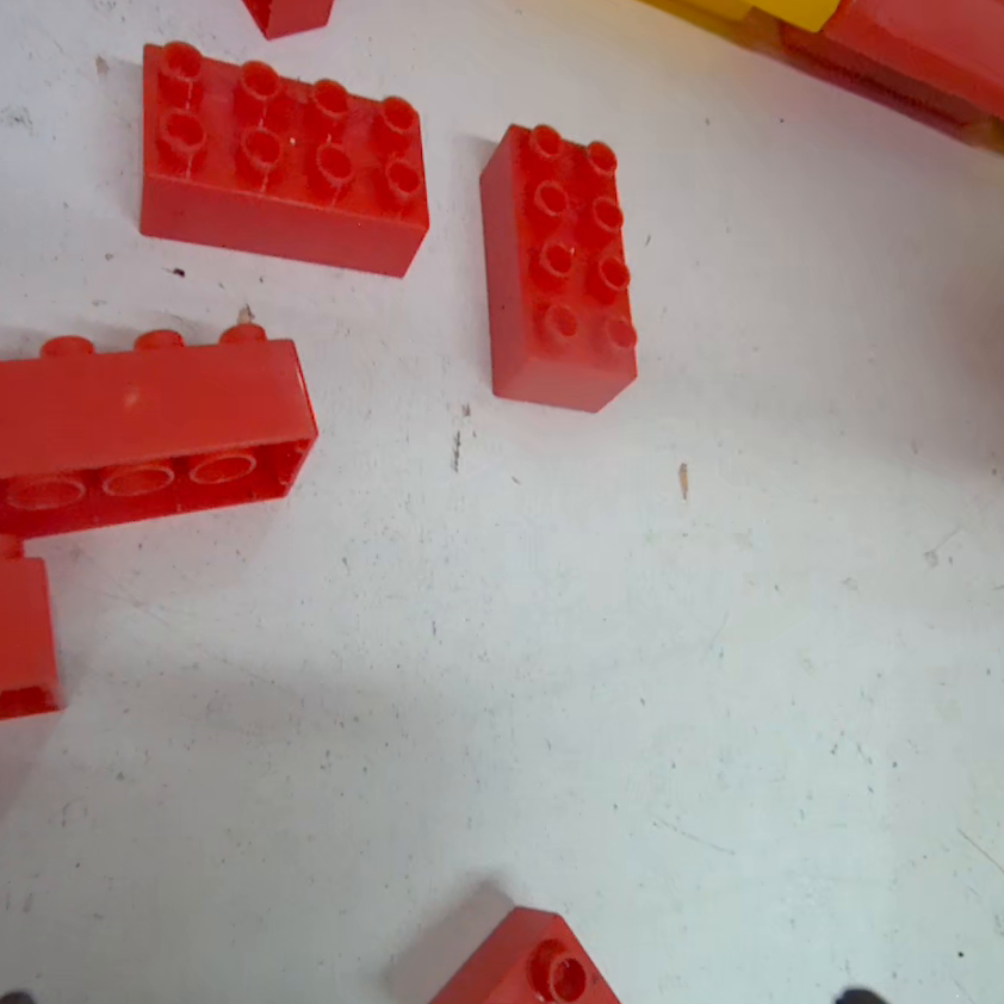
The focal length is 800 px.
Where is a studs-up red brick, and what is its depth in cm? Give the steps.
Pixel: (559, 279)
Edge pixels: (550, 128), (567, 406)
Size in pixels = √((567 − 550)² + (406 − 128)²) = 279 px
True size ≈ 6.8 cm
Distance from the camera = focal length × true size / size in pixels = 800 × 6.8 / 279 = 19.5 cm
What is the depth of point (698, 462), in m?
0.228
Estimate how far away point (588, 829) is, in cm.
18.7
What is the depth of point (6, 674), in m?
0.123
